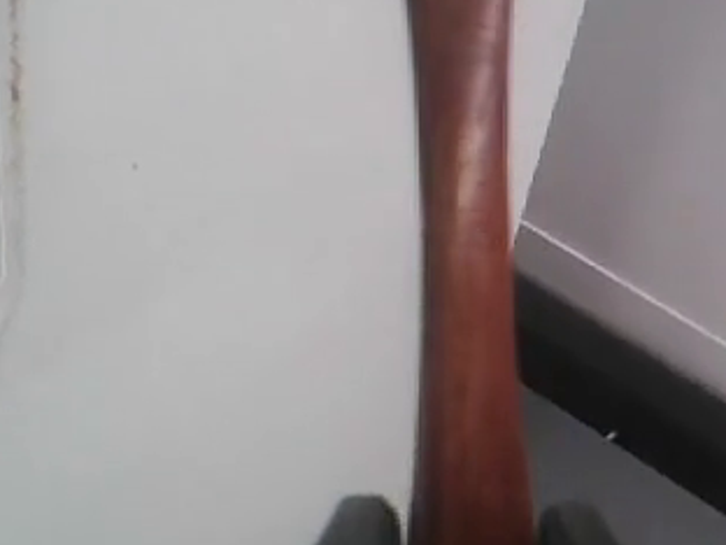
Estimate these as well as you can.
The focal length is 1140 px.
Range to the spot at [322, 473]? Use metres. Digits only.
0.579
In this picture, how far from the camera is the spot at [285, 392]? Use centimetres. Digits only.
51.2
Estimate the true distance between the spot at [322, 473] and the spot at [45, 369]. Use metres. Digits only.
0.225
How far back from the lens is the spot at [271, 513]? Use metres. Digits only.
0.552
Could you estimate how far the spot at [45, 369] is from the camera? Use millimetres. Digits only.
382
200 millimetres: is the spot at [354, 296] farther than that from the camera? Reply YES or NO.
YES
